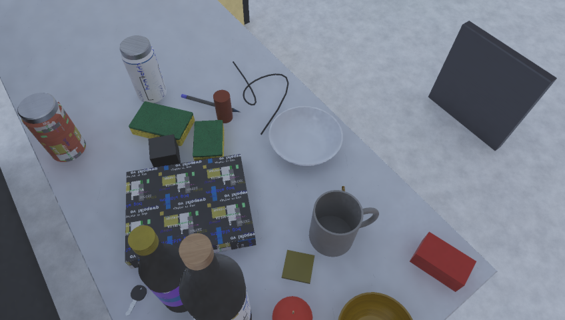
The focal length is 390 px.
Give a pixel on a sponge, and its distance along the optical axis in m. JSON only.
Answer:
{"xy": [208, 140], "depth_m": 0.765}

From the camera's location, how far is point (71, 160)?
76.3cm

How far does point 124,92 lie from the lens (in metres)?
0.87

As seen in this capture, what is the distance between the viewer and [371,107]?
6.196 ft

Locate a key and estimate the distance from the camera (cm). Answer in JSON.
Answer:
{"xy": [136, 297], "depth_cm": 62.6}

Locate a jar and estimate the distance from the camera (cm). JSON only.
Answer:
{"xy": [51, 127], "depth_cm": 68.3}

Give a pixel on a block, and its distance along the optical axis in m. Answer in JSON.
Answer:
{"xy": [164, 151], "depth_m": 0.729}

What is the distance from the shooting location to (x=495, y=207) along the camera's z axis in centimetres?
160.1

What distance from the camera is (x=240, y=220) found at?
66.8 centimetres

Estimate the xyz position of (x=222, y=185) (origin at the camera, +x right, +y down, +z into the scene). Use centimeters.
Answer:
(-10.9, 4.5, 70.6)

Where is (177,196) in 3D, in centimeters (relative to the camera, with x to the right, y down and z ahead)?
(-18.6, 6.4, 69.2)

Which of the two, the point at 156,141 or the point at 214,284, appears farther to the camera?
the point at 156,141

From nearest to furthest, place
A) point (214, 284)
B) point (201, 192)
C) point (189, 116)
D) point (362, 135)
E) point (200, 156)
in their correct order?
1. point (214, 284)
2. point (201, 192)
3. point (200, 156)
4. point (189, 116)
5. point (362, 135)

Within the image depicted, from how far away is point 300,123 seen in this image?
0.82 m

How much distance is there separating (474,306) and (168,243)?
1.20 meters

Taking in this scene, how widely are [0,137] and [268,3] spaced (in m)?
1.56

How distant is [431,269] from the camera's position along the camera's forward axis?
0.64 meters

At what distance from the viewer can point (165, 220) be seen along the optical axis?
66.6 cm

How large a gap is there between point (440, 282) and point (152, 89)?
0.66 metres

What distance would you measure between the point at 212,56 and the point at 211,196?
404 mm
